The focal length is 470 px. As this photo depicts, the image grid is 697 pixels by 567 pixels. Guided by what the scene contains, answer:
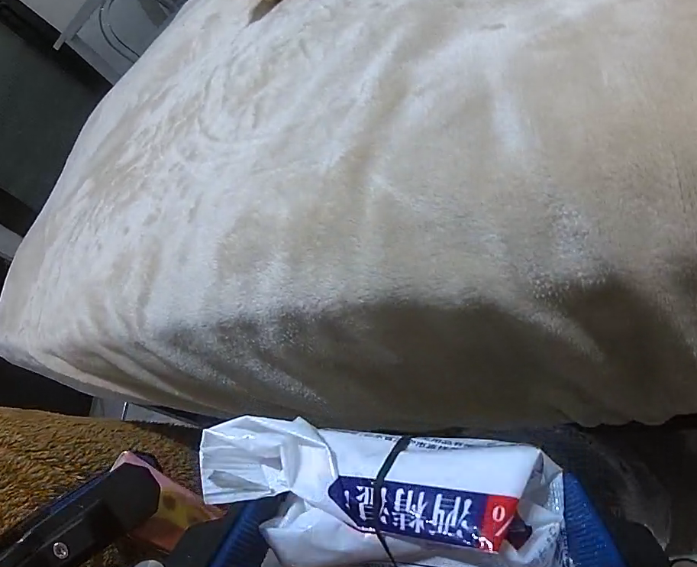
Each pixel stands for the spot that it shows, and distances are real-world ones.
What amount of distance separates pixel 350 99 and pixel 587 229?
115 mm

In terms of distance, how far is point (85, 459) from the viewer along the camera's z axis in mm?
302

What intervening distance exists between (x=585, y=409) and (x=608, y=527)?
0.430 feet

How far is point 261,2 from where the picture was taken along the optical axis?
0.352 meters

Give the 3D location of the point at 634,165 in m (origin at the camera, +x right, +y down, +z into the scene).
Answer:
(0.074, -0.035, 0.106)

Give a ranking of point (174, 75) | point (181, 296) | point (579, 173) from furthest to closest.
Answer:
point (174, 75) → point (181, 296) → point (579, 173)

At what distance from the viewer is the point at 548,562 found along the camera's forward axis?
0.270ft

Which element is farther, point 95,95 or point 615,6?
point 95,95

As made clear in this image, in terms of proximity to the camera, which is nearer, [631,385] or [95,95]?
[631,385]

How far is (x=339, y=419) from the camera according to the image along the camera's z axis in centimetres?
25.5

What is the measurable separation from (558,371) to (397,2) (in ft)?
0.619

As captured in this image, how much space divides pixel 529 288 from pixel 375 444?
6.6 centimetres

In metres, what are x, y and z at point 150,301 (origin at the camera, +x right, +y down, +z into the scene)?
(-0.105, 0.006, 0.233)

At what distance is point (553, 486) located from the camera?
0.294 ft

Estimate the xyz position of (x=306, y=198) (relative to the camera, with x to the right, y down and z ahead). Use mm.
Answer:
(-16, -32, 176)

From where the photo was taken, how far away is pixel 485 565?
8.0 centimetres

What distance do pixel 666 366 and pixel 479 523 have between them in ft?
0.340

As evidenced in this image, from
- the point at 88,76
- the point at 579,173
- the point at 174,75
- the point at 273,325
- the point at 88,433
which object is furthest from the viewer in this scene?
the point at 88,76

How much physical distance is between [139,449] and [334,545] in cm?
33.0

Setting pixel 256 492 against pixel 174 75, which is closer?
pixel 256 492

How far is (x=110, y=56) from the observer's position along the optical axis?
1.325m

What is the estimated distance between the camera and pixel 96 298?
0.272m

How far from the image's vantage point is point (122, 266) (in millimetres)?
260
